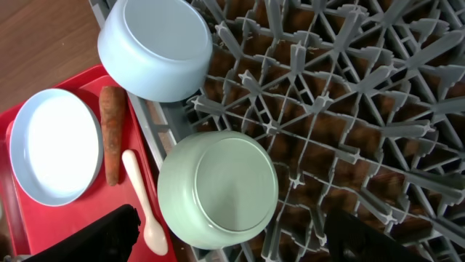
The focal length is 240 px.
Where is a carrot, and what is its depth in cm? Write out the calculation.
Pixel: (112, 100)
Opposite edges: (112, 86), (112, 185)
Size in the image = 185 − 86 = 99 px
Real size ≈ 14.1 cm
Distance = focal length × real size ÷ size in the image = 240 × 14.1 ÷ 99 = 34.2 cm
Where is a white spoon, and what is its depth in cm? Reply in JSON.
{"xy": [154, 233], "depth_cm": 32.6}
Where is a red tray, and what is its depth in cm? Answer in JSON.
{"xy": [42, 225], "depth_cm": 39.7}
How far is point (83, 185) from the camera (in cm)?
36.7
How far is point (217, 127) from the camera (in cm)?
30.5
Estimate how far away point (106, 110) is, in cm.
32.2
